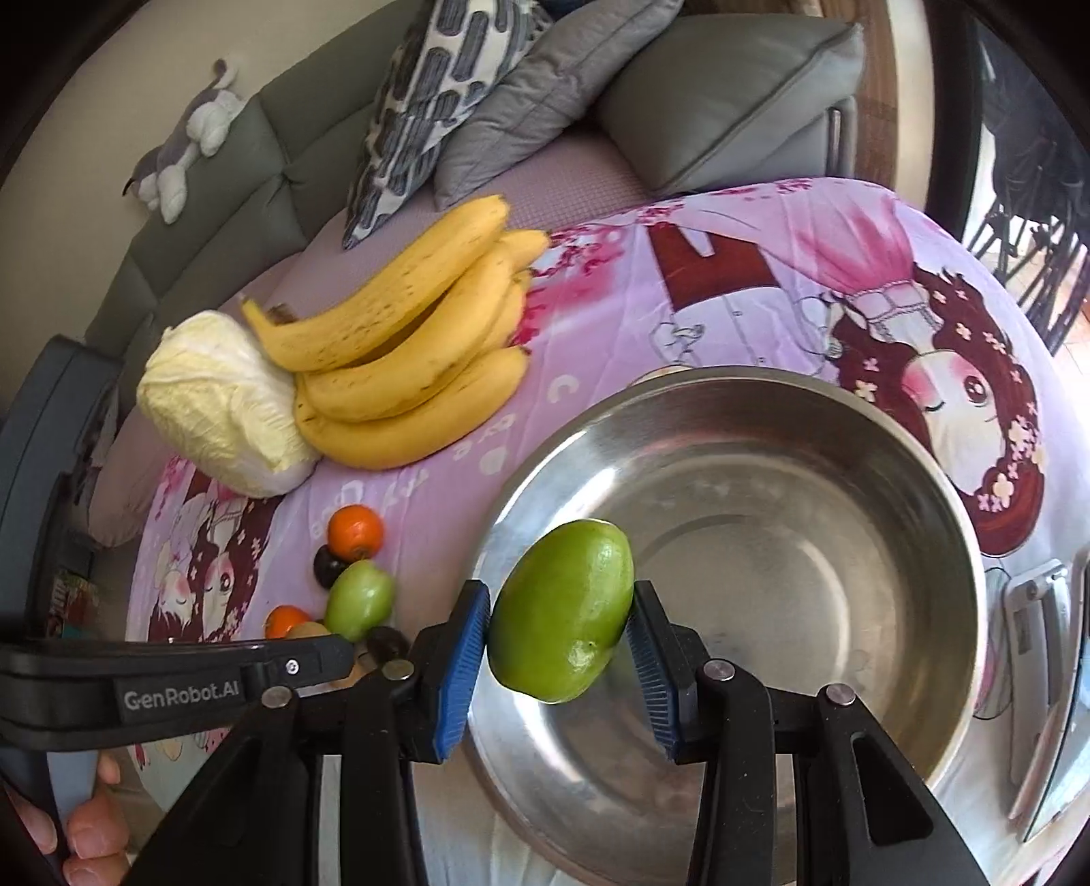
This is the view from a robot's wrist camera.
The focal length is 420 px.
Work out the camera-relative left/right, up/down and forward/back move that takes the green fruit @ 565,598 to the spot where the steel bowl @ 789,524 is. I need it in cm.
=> Right 11cm / up 1cm / forward 7cm
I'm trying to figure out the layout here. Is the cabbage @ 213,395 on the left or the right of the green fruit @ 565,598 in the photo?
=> Left
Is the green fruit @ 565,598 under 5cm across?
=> Yes
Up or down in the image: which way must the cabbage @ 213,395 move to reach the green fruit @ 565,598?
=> Down
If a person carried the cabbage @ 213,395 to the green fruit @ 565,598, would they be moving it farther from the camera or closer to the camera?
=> Closer
